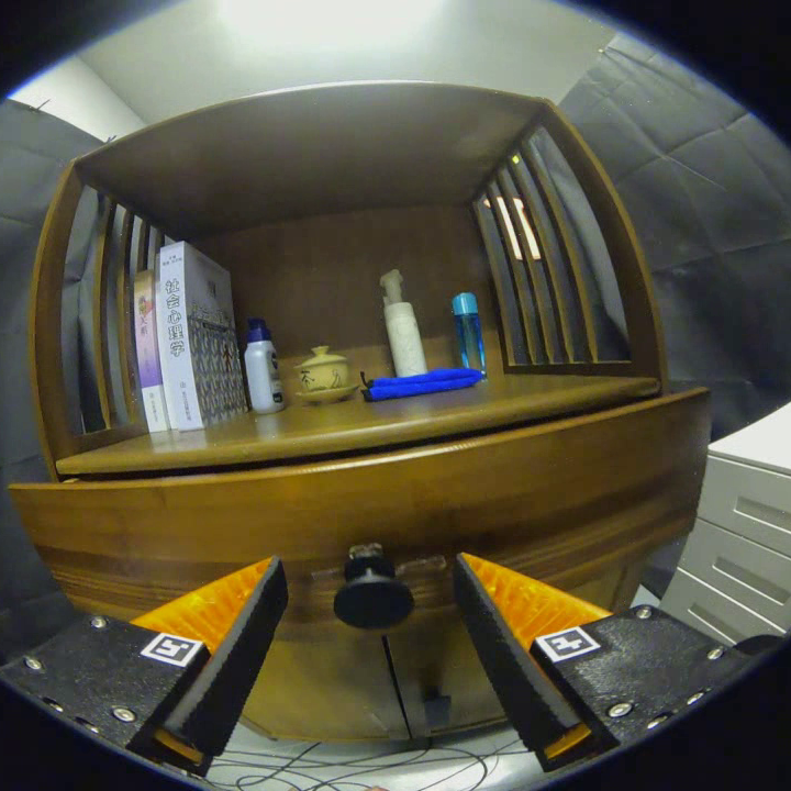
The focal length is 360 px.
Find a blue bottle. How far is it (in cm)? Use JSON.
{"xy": [468, 330], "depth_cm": 45.7}
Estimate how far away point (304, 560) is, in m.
0.17
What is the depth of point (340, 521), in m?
0.17
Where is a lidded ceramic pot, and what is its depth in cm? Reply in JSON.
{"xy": [324, 374], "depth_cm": 43.4}
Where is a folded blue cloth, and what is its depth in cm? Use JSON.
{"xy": [423, 382], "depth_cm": 40.2}
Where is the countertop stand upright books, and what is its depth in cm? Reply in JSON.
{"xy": [185, 335], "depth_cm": 34.1}
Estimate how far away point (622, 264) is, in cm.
22.7
